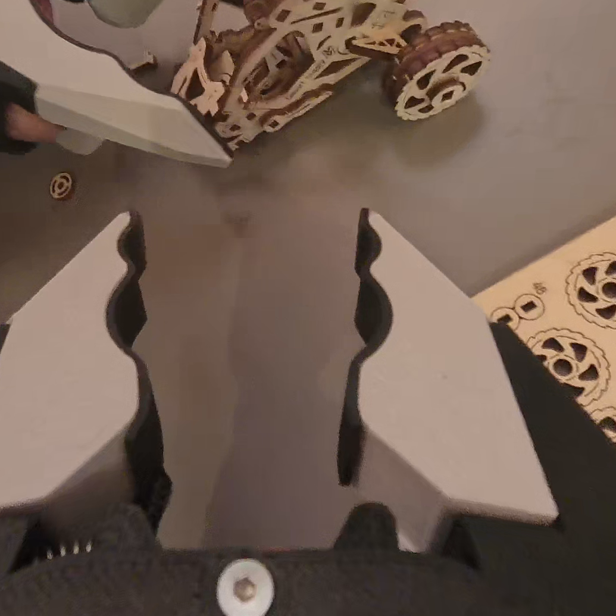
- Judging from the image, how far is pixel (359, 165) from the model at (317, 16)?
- Somewhere around 5.5 centimetres.
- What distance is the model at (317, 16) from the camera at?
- Maybe 13.8 centimetres.
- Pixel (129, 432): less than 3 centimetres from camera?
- No.
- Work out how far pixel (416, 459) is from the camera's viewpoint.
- 7.1 centimetres, roughly.
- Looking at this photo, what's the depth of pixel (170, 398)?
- Maybe 18.2 centimetres.
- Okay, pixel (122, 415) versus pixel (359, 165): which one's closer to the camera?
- That would be pixel (122, 415).
